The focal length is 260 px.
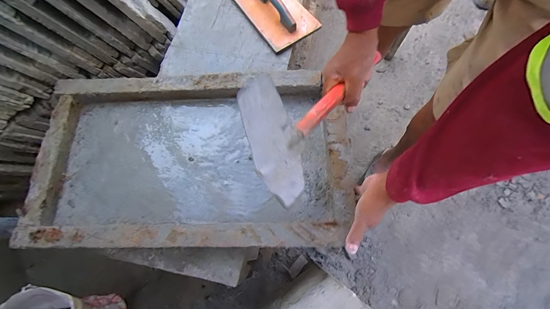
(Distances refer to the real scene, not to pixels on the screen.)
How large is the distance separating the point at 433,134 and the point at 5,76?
1018 mm

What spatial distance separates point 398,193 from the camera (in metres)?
0.414

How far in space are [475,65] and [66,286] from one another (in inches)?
49.56

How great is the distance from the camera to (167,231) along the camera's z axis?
52.7 centimetres

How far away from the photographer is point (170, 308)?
933mm

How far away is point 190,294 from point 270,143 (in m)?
0.827

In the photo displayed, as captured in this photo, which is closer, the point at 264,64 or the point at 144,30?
the point at 264,64

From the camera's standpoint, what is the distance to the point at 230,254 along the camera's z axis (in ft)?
1.877

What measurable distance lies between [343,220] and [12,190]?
49.56 inches

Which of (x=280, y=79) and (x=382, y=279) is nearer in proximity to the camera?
(x=280, y=79)

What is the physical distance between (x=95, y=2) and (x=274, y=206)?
27.64 inches

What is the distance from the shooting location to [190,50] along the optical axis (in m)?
0.745

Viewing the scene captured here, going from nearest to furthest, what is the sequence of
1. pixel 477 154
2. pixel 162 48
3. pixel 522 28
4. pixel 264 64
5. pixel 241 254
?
pixel 477 154
pixel 522 28
pixel 241 254
pixel 264 64
pixel 162 48

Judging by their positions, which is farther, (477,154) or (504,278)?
(504,278)

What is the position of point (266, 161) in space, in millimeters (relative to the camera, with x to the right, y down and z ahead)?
(-13, 11, 378)

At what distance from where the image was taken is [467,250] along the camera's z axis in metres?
0.907

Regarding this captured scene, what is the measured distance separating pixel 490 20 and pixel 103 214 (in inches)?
34.41

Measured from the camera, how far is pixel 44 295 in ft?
2.239

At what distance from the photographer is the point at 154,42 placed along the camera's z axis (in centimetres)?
87.5

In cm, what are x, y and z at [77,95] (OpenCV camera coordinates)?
(-49.3, -14.8, 65.5)

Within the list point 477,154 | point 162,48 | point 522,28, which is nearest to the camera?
point 477,154

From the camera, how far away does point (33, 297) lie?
2.199 ft

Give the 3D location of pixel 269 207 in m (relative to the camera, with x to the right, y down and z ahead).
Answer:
(-0.012, 0.118, 0.583)
